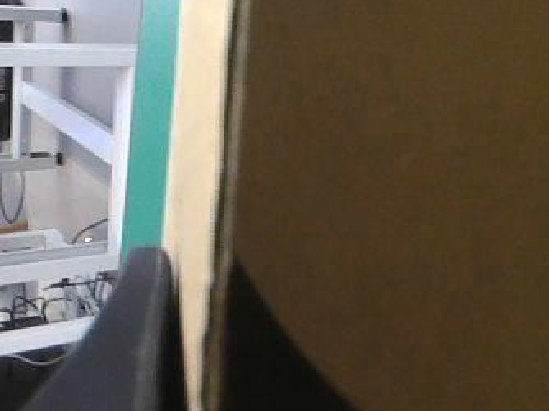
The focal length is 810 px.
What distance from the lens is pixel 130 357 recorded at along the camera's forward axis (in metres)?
0.087

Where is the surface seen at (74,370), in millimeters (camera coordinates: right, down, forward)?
(-20, 17, 85)

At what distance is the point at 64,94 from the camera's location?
2.782 meters

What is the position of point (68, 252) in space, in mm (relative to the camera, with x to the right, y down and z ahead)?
(-614, 143, 2418)

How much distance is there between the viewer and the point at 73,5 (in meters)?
2.844

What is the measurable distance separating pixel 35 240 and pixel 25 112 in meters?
0.500

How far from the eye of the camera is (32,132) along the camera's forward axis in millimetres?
3202

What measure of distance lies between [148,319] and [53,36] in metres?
3.064

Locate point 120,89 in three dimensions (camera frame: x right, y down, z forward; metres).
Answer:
(-0.438, -0.329, 2.284)

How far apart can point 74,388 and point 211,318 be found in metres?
0.019

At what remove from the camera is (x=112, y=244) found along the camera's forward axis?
8.039ft

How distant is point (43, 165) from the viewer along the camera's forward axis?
3.133 m

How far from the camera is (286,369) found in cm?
8.7

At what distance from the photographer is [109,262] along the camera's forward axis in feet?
7.971

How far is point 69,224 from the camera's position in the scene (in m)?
3.070
